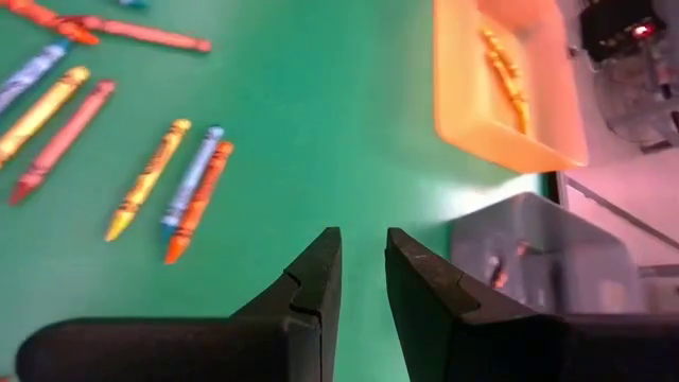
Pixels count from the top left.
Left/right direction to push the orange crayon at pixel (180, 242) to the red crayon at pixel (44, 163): left.
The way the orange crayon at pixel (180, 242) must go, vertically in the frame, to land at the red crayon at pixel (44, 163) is up.
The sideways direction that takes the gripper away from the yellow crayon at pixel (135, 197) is right.
